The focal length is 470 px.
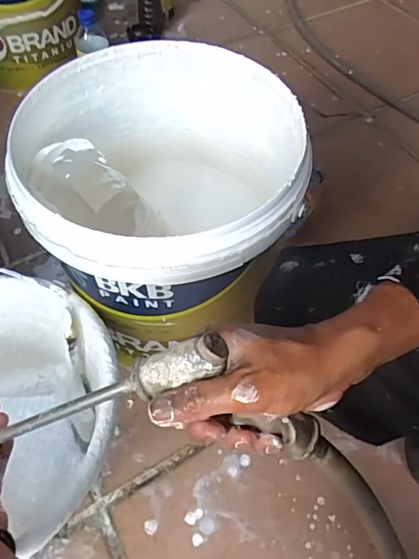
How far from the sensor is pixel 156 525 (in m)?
0.614

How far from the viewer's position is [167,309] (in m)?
0.506

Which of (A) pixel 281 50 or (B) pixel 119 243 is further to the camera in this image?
(A) pixel 281 50

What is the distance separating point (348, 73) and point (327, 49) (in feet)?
0.349

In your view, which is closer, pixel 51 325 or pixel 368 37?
pixel 51 325

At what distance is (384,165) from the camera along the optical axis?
93.0 centimetres

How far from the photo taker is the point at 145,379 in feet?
1.068

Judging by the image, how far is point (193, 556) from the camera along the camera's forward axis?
0.598 metres

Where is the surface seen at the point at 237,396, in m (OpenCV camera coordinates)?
(0.017, 0.070, 0.301)

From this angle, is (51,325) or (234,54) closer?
(234,54)

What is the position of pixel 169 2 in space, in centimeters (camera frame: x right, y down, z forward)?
(-10.6, -73.4, 117.4)

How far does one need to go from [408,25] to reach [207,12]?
530 mm

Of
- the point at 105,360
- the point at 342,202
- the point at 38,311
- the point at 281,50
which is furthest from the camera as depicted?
the point at 281,50

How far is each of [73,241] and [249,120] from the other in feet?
1.004

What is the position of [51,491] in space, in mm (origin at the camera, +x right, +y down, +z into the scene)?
(-187, 248, 598)

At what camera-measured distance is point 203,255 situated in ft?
1.354

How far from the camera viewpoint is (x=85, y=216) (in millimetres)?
560

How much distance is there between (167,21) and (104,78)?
75.9 cm

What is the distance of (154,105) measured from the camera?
61.7 cm

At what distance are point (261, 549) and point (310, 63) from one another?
0.969 metres

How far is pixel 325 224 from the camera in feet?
2.685

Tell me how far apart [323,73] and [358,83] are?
3.19 inches

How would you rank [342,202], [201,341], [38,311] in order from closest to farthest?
[201,341] < [38,311] < [342,202]
